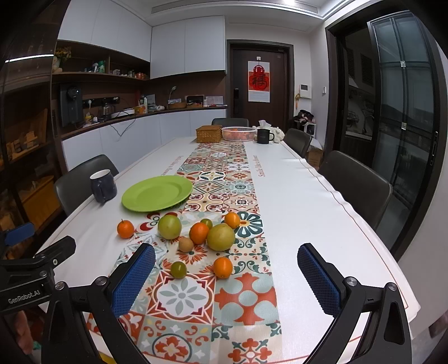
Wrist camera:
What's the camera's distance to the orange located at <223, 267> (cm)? 25
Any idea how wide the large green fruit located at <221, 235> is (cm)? 5
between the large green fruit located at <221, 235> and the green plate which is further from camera green plate
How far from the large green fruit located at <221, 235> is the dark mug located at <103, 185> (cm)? 42
